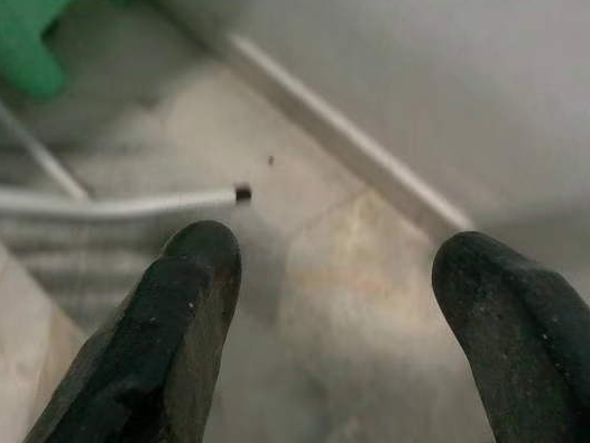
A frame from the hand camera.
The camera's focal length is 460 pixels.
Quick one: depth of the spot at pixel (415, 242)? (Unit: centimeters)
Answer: 74.8 cm.
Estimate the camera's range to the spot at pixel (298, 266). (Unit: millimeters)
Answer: 731 mm.
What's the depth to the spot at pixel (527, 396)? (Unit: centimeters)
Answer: 6.6 cm.
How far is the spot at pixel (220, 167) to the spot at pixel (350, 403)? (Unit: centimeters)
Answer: 43.8 cm.
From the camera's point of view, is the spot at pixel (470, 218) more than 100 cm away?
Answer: No.
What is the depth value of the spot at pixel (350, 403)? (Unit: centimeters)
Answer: 65.5 cm.
